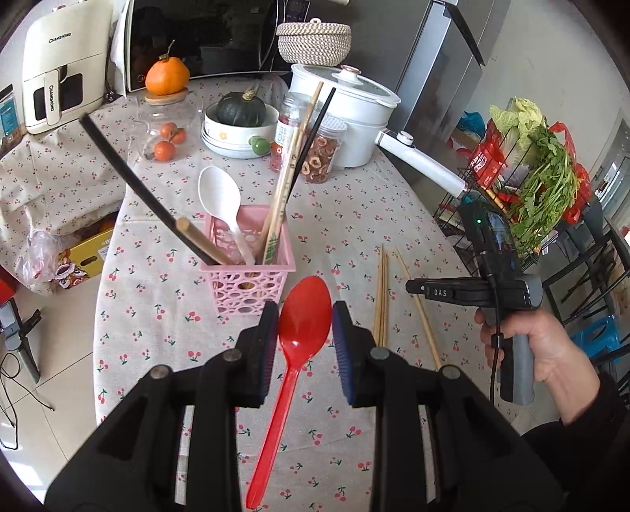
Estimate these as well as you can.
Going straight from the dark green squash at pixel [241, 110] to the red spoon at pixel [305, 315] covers 40 centimeters.
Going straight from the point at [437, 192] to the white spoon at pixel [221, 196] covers 132 centimeters.
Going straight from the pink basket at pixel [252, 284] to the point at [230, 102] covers 35 centimeters.
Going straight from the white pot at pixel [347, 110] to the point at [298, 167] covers 24 centimeters.
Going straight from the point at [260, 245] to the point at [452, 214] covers 57 centimeters.
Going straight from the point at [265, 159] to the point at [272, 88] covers 35 centimeters.
